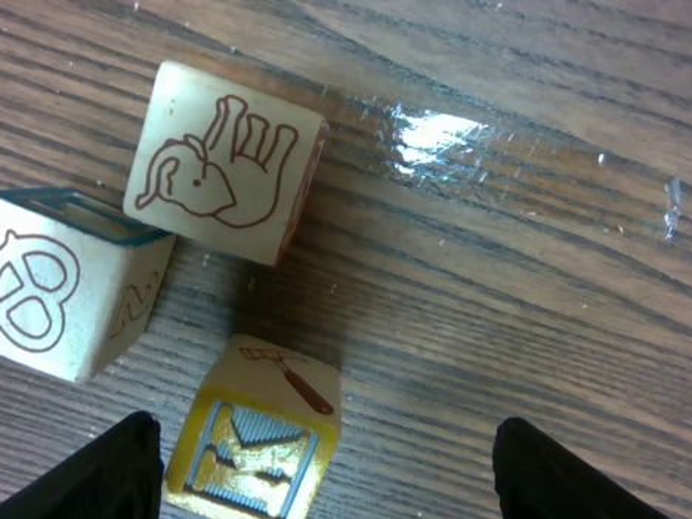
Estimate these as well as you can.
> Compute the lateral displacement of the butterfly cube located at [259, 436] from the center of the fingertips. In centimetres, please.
left 1.6 cm
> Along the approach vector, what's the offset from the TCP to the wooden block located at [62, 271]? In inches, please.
0.4 in
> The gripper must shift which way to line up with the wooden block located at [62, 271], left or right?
left
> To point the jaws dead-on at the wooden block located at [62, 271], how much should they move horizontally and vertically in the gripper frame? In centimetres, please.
left 5.2 cm, then up 3.2 cm
